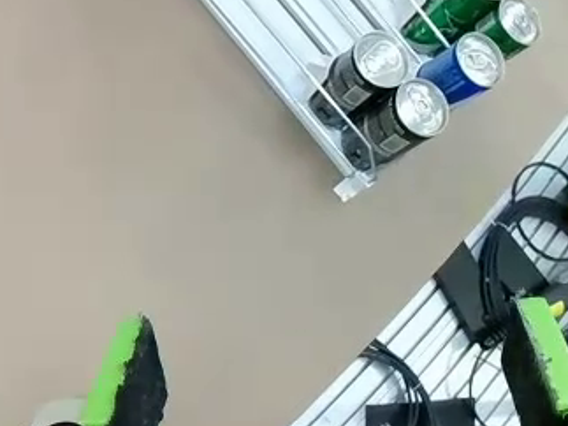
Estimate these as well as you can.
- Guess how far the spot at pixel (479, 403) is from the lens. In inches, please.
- 31.1 inches
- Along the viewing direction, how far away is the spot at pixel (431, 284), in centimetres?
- 80.5 centimetres
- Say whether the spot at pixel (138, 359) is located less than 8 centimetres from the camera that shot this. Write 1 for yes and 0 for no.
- 0
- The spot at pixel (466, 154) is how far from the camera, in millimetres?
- 680 millimetres
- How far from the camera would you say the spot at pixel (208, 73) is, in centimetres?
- 59.7 centimetres
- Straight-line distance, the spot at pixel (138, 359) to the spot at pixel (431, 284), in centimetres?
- 71.3 centimetres
